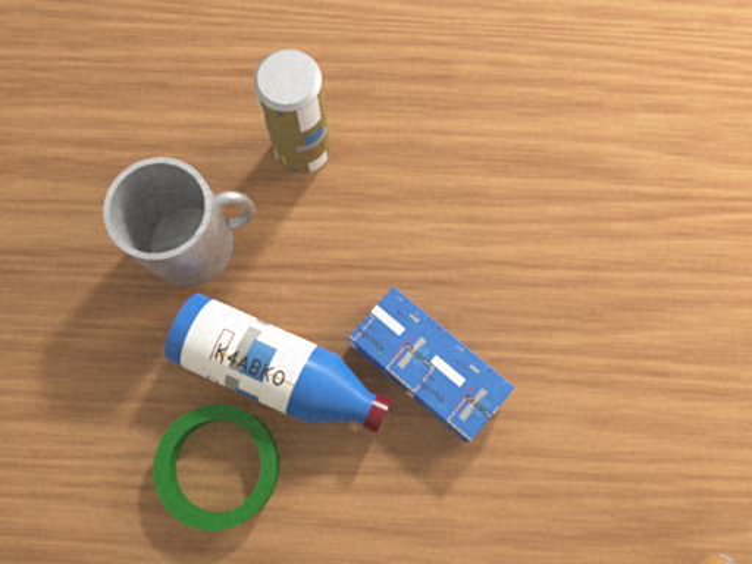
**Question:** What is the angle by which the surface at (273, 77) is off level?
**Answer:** 0°

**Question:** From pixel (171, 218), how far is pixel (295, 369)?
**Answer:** 8 in

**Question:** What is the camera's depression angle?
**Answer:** 76°

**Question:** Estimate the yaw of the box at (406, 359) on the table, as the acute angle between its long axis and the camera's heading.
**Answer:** 50°

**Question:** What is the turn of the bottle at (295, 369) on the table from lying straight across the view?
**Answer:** 24°

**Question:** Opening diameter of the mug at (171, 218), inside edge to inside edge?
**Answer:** 3 in

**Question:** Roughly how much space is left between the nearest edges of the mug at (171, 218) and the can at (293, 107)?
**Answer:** 2 in

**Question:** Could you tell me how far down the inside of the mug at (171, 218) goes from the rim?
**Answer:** 4 in

